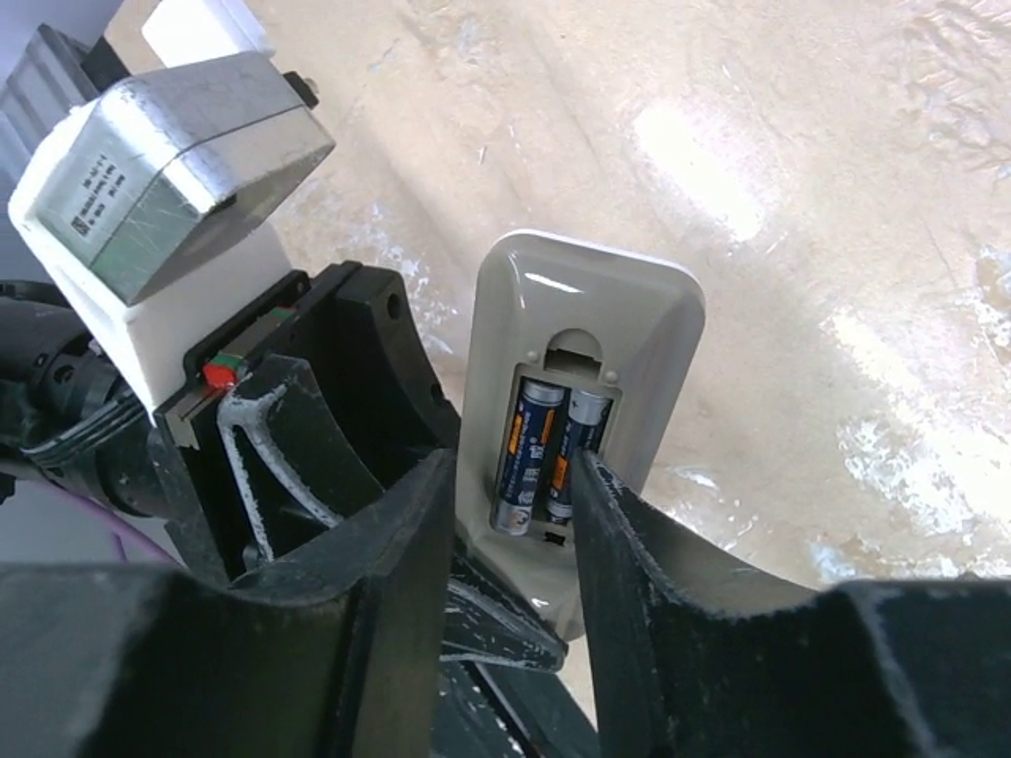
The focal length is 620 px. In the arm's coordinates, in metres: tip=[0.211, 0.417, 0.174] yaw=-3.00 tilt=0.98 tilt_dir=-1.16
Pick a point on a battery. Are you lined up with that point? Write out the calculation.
Battery: at (539, 401)
Spot straight below the gripper: (636, 441)
Gap right in the picture ≈ 0.009 m (measured in the arm's xy plane; from this camera angle, the point appears left of the landing spot)
Gap up in the picture ≈ 0.015 m
Picture right, in the arm's axes = (cos(yaw), sin(yaw)) = (cos(-3.00), sin(-3.00)) = (-0.990, -0.141)
Picture up, in the arm's axes = (-sin(yaw), cos(yaw)) = (0.141, -0.990)
Move = gap right · picture right + gap up · picture up = 0.009 · (-0.990, -0.141) + 0.015 · (0.141, -0.990) = (-0.007, -0.016) m
New position = tip + move = (0.211, 0.417) + (-0.007, -0.016) = (0.204, 0.401) m
Length of the move = √((-0.007)² + (-0.016)²) = 0.017 m
Lined up (within 0.02 m)? 0.017 < 0.02, so yes
